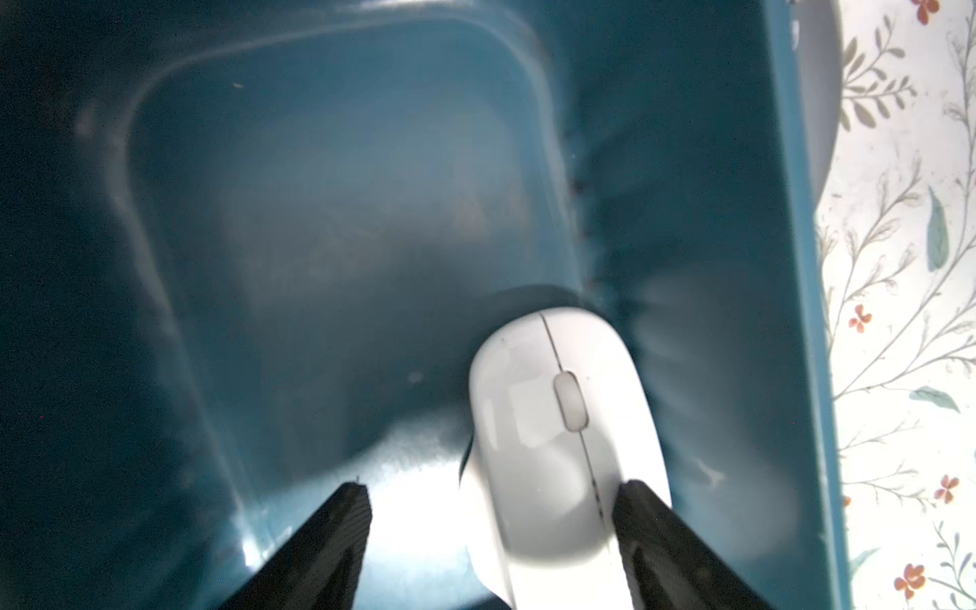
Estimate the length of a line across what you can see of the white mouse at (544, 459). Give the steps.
Physical span: about 5.7 cm
Edges: (468, 459), (662, 459)
Span in the image = 662 - 468 = 194 px
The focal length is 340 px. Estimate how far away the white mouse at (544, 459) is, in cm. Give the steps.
Depth = focal length * physical span / span in the image = 340 * 5.7 / 194 = 10.0 cm
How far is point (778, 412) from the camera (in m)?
0.07
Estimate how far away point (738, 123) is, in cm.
6.2
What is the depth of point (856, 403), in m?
0.15
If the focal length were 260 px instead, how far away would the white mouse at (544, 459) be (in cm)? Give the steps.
Depth = focal length * physical span / span in the image = 260 * 5.7 / 194 = 7.6 cm
